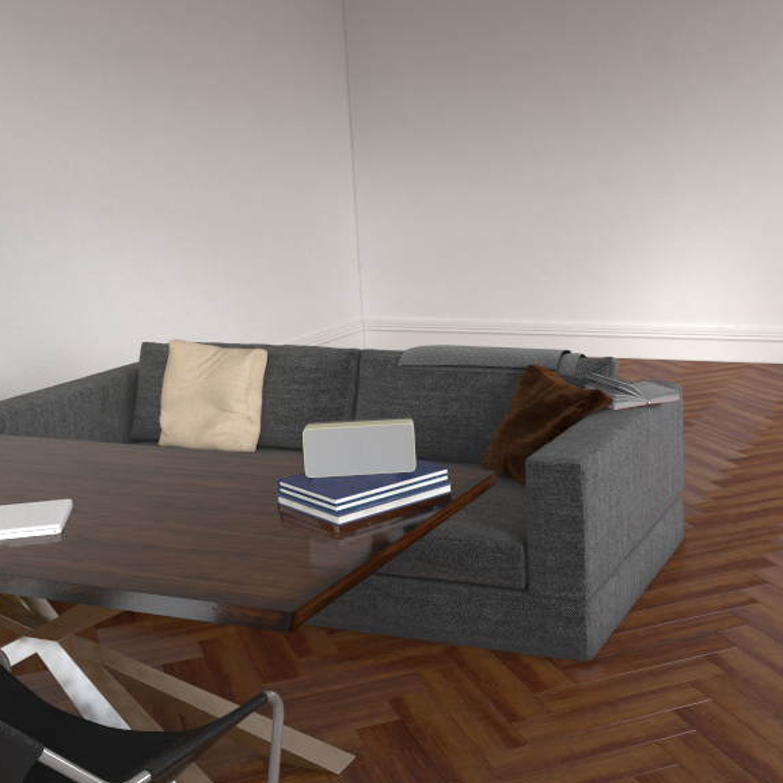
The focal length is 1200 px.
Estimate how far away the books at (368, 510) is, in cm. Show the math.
Endpoints: (279, 505), (450, 491)
True size: about 42.7 cm
Apparent size = sqrt((450 - 279)^2 + (505 - 491)^2) = 172 px
Distance = focal length * true size / apparent size = 1200 * 42.7 / 172 = 297.9 cm
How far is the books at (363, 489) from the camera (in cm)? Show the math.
Endpoints: (281, 495), (448, 479)
True size: about 42.2 cm
Apparent size = sqrt((448 - 281)^2 + (495 - 479)^2) = 168 px
Distance = focal length * true size / apparent size = 1200 * 42.2 / 168 = 301.4 cm
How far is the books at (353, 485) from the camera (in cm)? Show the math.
Endpoints: (280, 493), (447, 474)
True size: about 42.3 cm
Apparent size = sqrt((447 - 280)^2 + (493 - 474)^2) = 168 px
Distance = focal length * true size / apparent size = 1200 * 42.3 / 168 = 302.1 cm
